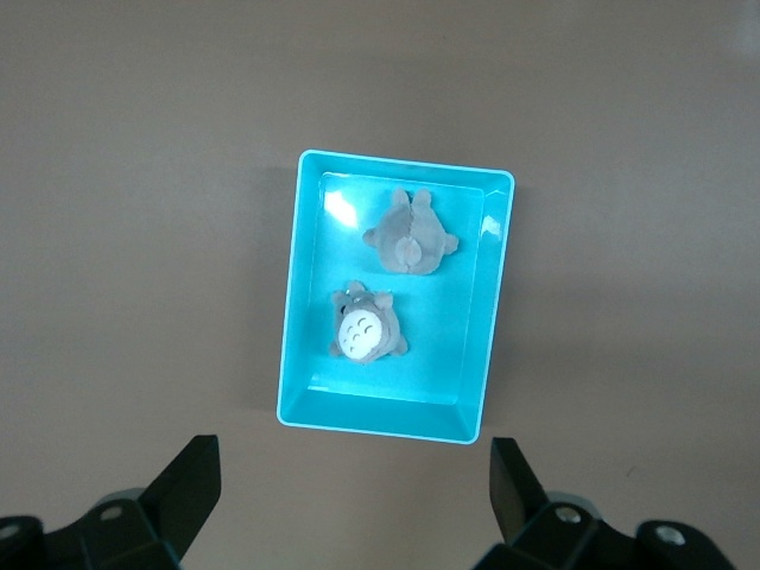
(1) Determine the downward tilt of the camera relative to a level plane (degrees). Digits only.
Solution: 84
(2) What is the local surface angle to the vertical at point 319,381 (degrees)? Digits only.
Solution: 87
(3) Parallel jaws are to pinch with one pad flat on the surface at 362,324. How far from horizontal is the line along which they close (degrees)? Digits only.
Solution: 76
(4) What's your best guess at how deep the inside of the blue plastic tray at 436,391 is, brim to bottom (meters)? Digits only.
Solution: 0.10
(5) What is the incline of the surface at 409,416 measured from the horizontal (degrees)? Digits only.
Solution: 86
